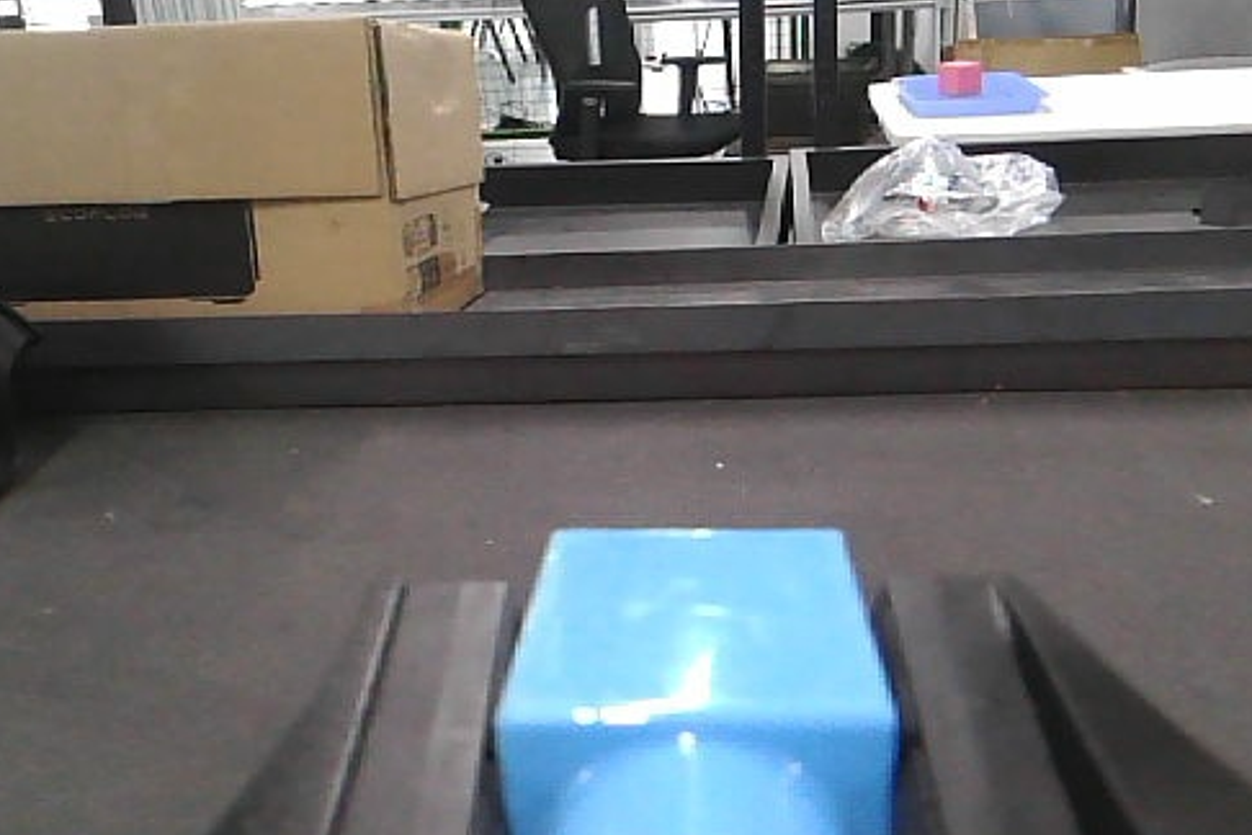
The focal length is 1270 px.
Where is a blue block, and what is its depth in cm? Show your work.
Location: (699, 715)
Edges: (501, 758), (895, 758)
Size in the image = 895 - 501 = 394 px
True size ~ 2.7 cm
Distance = focal length * true size / size in the image = 1270 * 2.7 / 394 = 8.7 cm
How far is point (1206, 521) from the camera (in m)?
0.73
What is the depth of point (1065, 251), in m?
1.15
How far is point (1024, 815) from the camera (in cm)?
8.2
